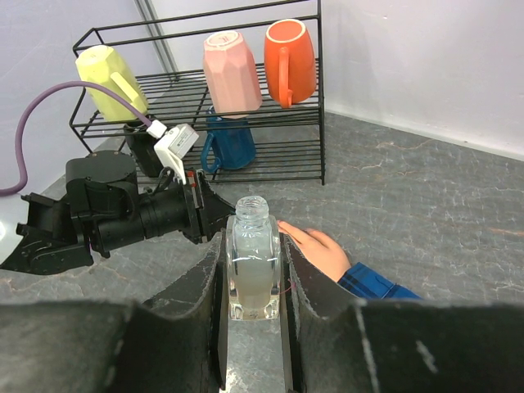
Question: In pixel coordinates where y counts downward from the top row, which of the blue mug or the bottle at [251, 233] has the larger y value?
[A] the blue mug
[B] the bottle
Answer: B

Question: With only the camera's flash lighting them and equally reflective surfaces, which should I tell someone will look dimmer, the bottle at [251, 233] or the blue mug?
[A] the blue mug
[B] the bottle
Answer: A

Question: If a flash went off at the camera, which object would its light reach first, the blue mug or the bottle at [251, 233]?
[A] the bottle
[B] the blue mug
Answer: A

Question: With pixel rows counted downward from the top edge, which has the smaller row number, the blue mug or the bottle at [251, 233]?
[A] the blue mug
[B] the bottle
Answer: A

